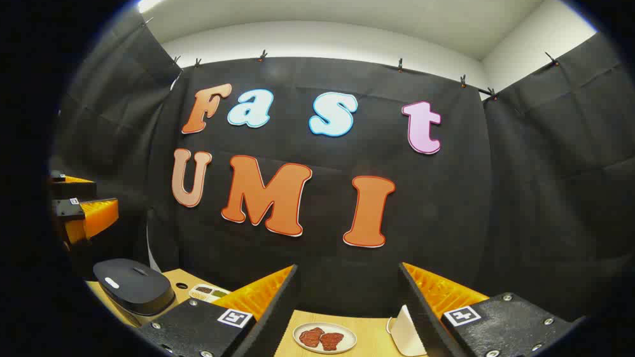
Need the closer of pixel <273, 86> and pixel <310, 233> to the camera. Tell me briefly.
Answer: It's pixel <310, 233>.
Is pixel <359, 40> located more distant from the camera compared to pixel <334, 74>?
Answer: Yes.
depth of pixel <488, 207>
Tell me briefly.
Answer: Pixel <488, 207> sits about 65.3 centimeters away.
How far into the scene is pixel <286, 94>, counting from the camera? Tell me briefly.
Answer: 85.2 centimeters from the camera.
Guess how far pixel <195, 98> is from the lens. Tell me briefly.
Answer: Looks like 91.8 centimeters.
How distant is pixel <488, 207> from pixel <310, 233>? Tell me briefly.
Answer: It's about 77.0 centimeters.
